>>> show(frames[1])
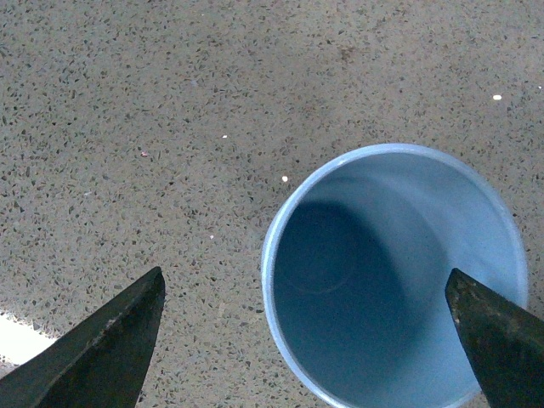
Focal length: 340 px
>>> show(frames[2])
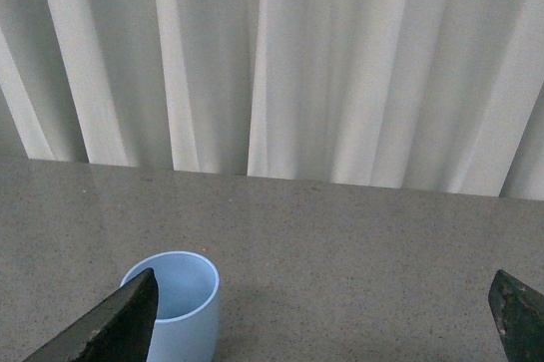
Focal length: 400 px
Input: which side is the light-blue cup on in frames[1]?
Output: Right
